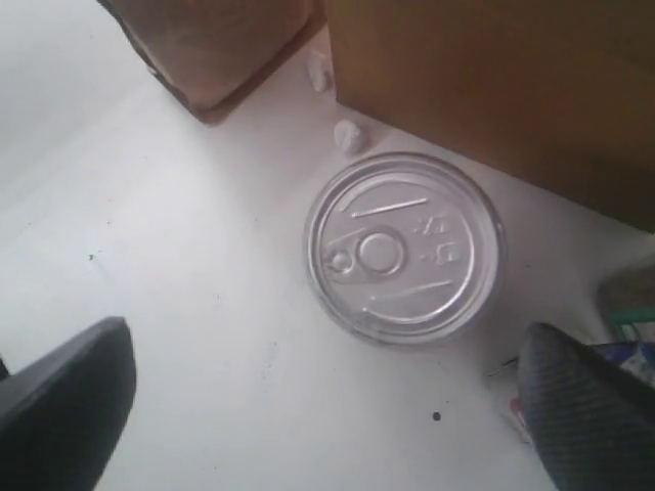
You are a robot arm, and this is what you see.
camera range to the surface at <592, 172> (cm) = 24.7
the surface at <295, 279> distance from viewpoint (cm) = 30.5
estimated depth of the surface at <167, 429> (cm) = 29.1
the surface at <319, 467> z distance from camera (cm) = 27.9
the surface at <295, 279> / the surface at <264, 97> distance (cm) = 12.5
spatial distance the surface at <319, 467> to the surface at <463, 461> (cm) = 7.8
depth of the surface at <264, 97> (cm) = 33.8
